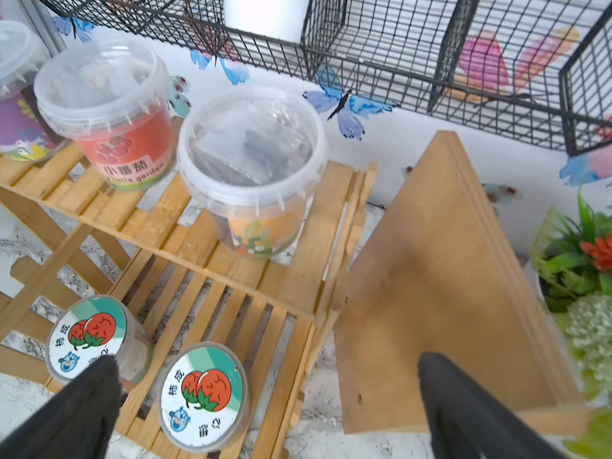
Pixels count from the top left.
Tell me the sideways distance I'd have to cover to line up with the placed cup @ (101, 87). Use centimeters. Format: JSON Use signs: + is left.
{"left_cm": 8.8}
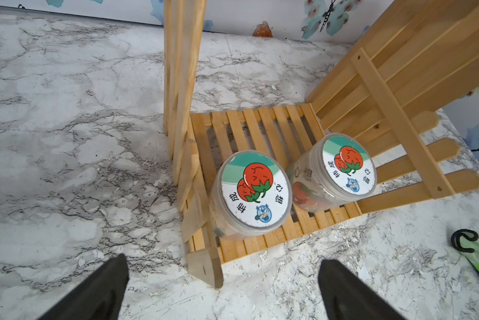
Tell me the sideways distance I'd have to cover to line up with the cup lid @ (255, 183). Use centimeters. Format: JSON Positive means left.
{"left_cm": -3.4}
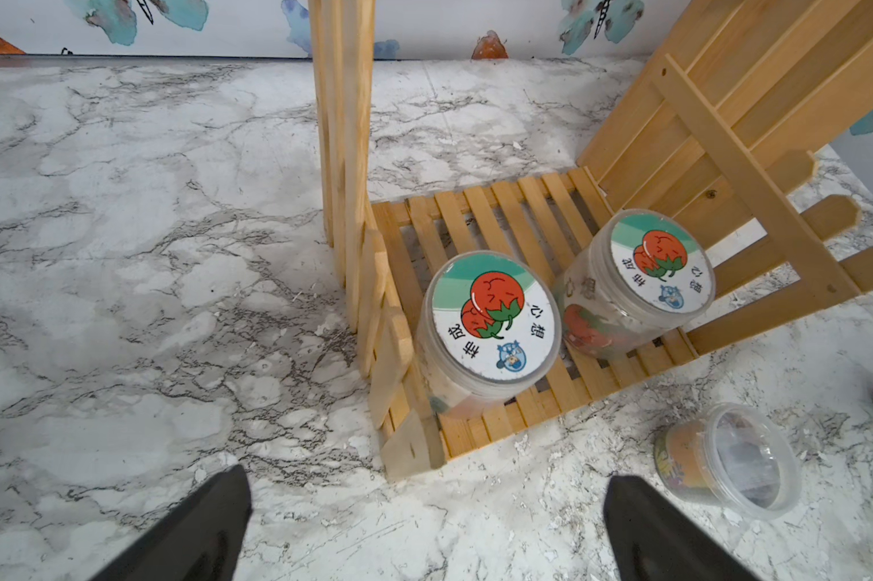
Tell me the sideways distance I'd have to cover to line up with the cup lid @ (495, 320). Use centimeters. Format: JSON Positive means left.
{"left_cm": -4.0}
